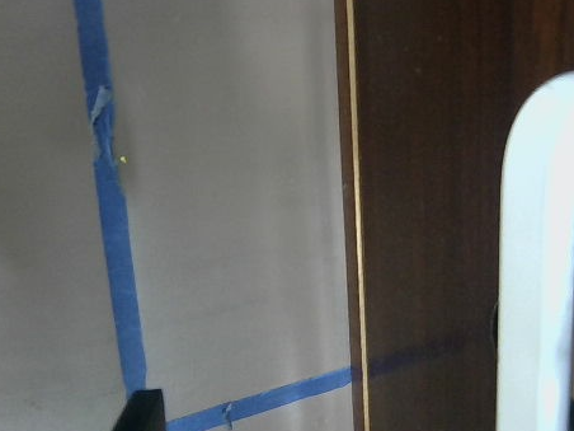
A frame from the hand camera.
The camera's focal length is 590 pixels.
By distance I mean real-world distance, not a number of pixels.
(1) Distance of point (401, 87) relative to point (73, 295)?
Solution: 14.9 cm
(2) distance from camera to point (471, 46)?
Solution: 17.4 cm
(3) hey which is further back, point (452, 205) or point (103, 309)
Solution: point (103, 309)
